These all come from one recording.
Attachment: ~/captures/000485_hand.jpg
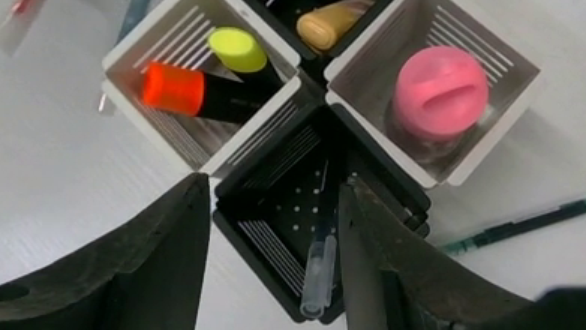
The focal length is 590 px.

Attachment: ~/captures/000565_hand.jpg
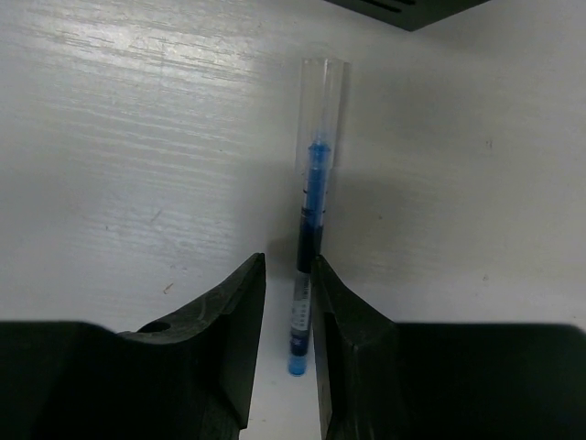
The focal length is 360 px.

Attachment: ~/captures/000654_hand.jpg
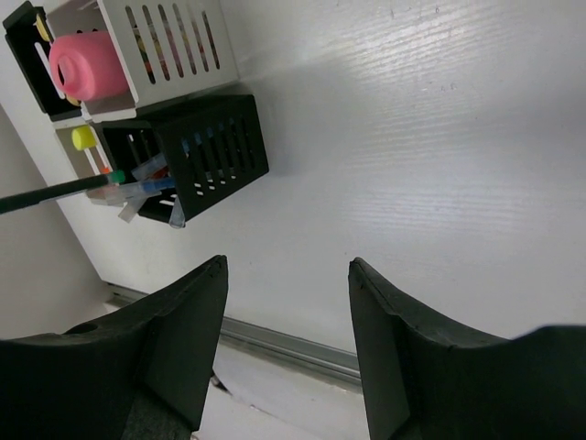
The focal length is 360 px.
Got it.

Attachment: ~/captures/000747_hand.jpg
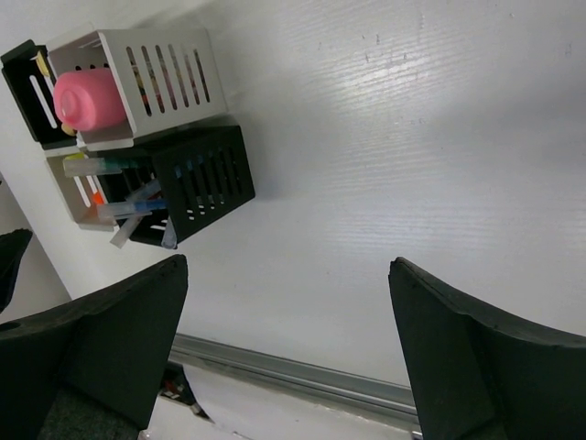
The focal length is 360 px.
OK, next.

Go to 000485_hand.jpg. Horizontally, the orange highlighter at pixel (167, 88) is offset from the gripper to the left.
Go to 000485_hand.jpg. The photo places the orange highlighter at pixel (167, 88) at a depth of 33.3cm.
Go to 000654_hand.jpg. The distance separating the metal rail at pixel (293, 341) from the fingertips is 36.1cm.
